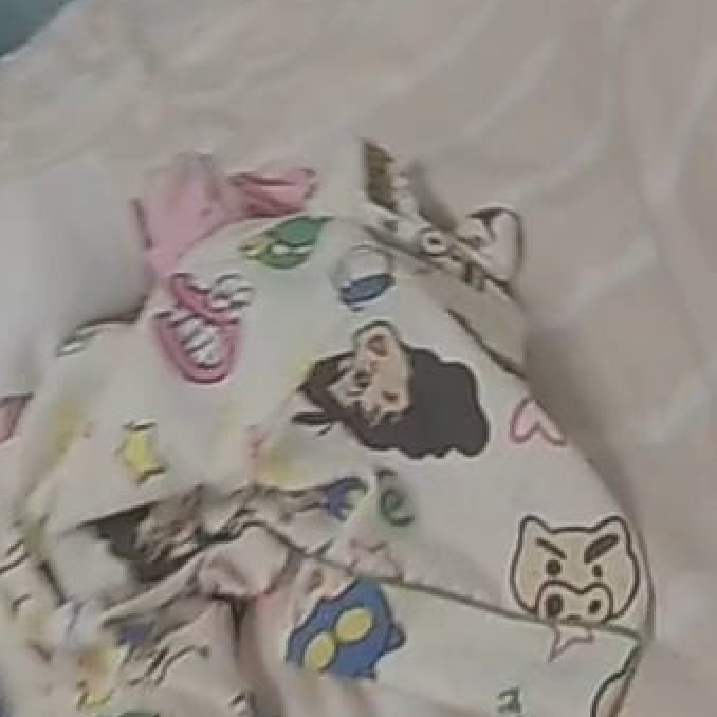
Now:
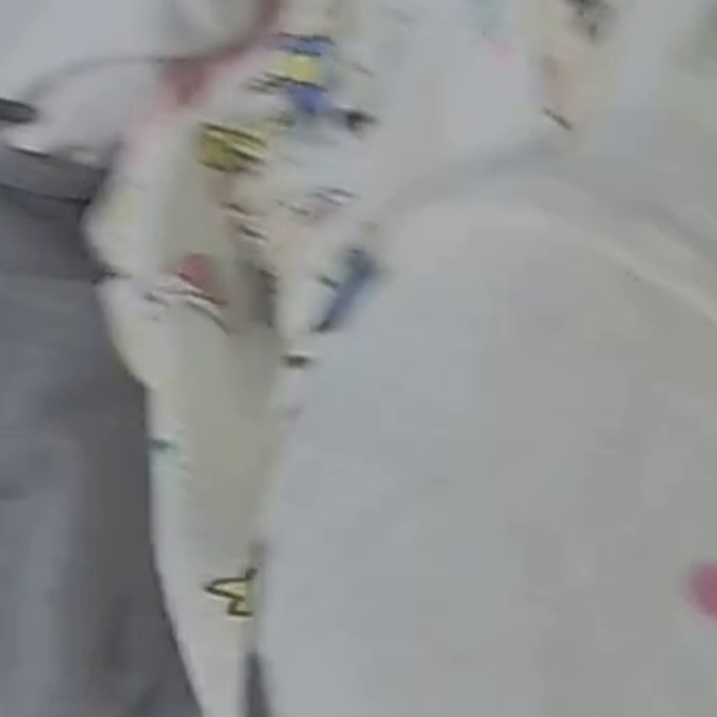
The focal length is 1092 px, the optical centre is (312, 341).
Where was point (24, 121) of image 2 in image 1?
out of view
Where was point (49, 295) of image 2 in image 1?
out of view
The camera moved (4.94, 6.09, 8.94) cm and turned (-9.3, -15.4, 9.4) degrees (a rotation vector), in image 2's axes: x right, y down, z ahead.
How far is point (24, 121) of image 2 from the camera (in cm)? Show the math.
Match in image 1: out of view, so can't triangulate
Depth by eye ≈ 43.2 cm
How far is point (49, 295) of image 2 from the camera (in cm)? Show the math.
Match in image 1: out of view, so can't triangulate
Depth by eye ≈ 40.3 cm
